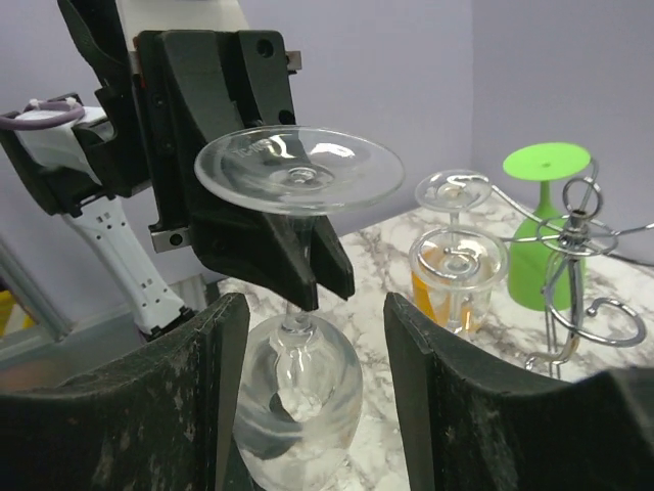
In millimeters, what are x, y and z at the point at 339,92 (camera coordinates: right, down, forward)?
(20, -323, 829)

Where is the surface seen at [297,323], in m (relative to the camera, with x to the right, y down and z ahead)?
(-0.014, 0.032, 0.170)

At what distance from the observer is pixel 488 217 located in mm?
910

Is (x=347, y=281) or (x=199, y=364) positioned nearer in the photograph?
(x=199, y=364)

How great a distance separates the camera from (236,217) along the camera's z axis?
0.164 metres

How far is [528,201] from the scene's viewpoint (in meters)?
0.921

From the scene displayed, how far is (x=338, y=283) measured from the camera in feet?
0.471

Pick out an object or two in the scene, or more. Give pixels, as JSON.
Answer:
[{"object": "orange glass", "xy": [455, 281]}, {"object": "glass bowl", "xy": [296, 404]}]

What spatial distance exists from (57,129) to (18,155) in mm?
92

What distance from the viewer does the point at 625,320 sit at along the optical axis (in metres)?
0.619

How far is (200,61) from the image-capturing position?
0.522ft

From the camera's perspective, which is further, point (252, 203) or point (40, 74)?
point (40, 74)

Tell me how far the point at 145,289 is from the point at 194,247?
42.0 centimetres

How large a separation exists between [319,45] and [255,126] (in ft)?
2.255

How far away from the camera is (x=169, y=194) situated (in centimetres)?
19.0

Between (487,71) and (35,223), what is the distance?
97.4 cm

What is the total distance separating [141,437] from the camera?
66mm

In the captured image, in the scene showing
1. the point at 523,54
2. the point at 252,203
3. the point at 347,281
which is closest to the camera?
the point at 252,203
